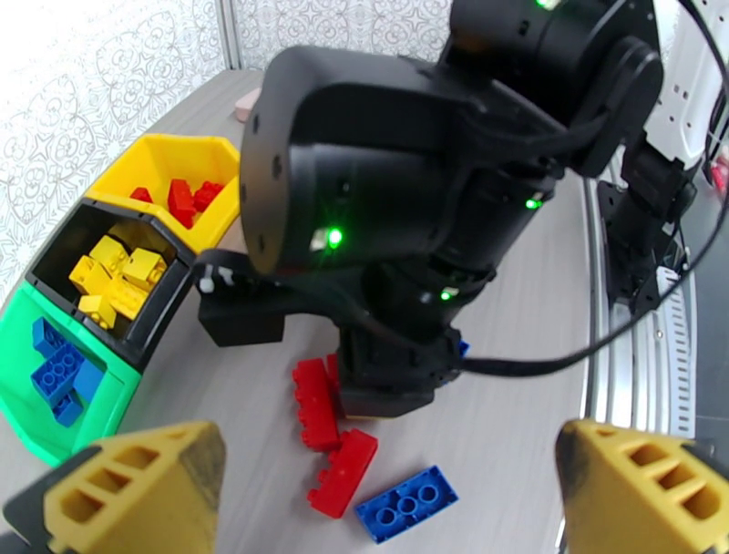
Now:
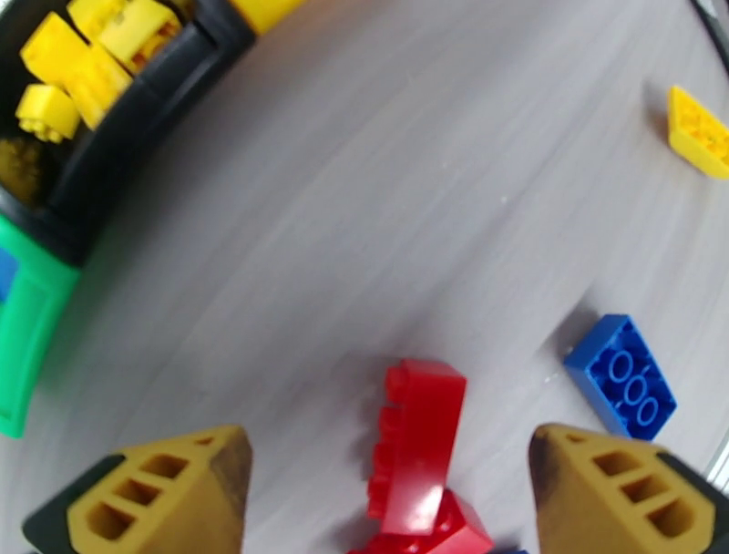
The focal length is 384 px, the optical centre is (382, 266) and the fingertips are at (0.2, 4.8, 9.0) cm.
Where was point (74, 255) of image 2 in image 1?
[139, 364]
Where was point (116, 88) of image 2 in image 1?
[136, 298]
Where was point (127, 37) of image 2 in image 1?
[140, 269]
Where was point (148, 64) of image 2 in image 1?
[155, 283]
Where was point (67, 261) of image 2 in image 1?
[135, 367]
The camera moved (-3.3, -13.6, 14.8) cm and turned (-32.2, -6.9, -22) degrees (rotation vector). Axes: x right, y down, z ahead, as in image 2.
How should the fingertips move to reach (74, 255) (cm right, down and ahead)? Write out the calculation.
Match in image 1: (139, 364)
Lens distortion: small
Without the rotation = (139, 364) rotated by (32.2, 6.9, 22) degrees = (206, 54)
Shift in y = 54 − 255 = -201 px
Pixels from centre = 54 − 266 = -212 px
Depth = (focal length × move down − pixels from centre × move ahead) / shift = (384 × (-13.6) − (-212) × 14.8) / (-201) = (-5222.4 − (-3137.6)) / (-201) = -2084.8 / (-201) = 10.4 cm
Right of the camera ≈ -11.5 cm
Down from the camera ≈ -0.4 cm
Offset = (right, down, depth) − fingertips = (-11.5, -0.4, 10.4) − (0.2, 4.8, 9.0) = (-11.7, -5.2, 1.4) cm
Between the fingers? no
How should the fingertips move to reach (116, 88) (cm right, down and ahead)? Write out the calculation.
Match in image 1: (136, 298)
Lens distortion: too large to triangulate
Depth by eye ≈ 13.5 cm
Right of the camera ≈ -13.3 cm
Down from the camera ≈ -8.8 cm
Offset = (right, down, depth) − fingertips = (-13.3, -8.8, 13.5) − (0.2, 4.8, 9.0) = (-13.5, -13.6, 4.5) cm
Between the fingers? no
